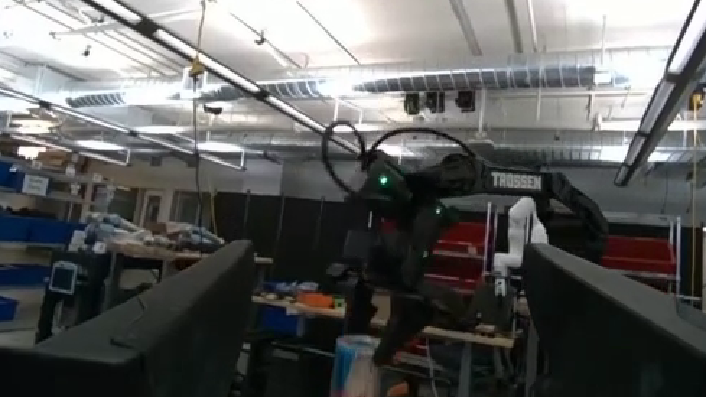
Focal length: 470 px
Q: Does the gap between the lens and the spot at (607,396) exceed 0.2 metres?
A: no
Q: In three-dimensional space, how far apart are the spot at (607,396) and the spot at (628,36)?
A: approx. 3.92 metres
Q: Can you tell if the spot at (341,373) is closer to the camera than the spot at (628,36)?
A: yes
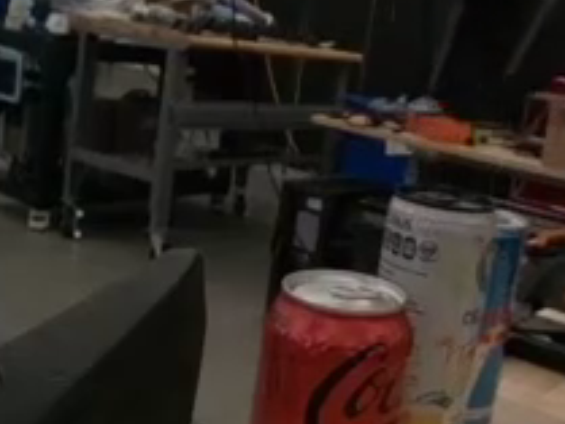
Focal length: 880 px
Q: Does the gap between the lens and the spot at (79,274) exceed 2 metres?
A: yes
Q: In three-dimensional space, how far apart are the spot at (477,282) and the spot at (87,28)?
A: approx. 3.54 metres
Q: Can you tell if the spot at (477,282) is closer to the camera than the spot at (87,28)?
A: yes
